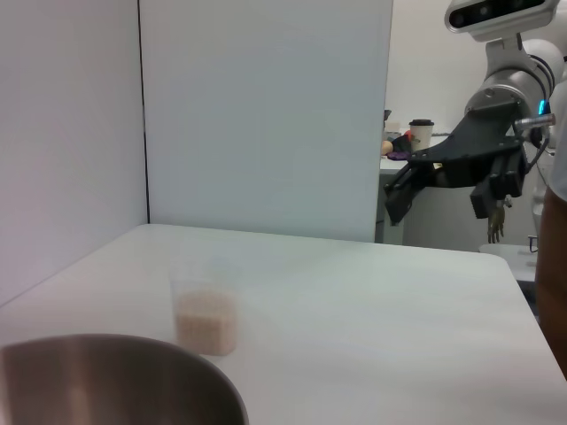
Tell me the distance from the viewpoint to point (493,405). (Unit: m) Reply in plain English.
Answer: It's about 0.454 m away.
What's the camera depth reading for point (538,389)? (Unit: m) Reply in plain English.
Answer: 0.477 m or so.
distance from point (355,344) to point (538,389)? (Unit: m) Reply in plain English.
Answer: 0.165 m
